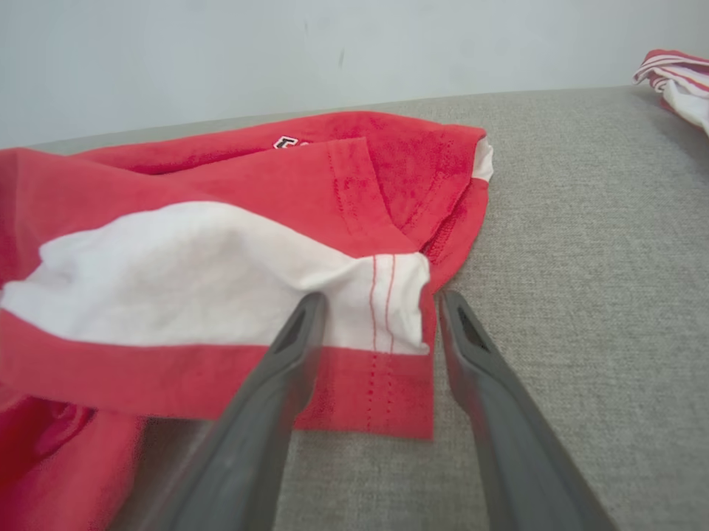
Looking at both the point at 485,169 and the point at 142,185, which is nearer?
the point at 142,185

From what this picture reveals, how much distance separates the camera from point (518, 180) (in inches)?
7.14

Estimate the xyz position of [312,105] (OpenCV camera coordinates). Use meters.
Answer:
(-0.053, -0.204, 0.483)

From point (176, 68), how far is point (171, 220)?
47.7cm

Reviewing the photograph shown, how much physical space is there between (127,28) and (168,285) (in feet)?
1.691

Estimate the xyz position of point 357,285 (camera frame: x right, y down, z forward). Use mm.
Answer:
(1, 6, 107)

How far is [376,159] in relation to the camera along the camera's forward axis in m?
0.172

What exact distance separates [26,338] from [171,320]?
0.146 feet

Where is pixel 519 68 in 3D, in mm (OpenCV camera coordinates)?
(186, -224, 404)

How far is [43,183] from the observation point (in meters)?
0.132

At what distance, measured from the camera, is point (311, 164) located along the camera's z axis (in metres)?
0.172

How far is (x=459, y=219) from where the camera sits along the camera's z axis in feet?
0.518

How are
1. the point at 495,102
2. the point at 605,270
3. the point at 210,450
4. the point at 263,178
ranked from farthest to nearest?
the point at 495,102, the point at 263,178, the point at 605,270, the point at 210,450

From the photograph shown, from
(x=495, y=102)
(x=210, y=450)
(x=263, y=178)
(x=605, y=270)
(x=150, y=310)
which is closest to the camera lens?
(x=210, y=450)

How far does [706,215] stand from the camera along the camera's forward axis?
138mm

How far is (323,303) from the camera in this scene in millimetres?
105

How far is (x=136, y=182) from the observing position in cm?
13.0

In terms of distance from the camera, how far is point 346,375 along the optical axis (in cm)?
10.5

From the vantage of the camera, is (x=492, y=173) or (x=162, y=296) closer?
(x=162, y=296)

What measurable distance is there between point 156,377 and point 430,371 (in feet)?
0.246

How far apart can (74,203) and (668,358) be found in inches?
7.83

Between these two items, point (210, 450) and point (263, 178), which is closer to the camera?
point (210, 450)

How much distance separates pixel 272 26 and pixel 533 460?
1.638ft
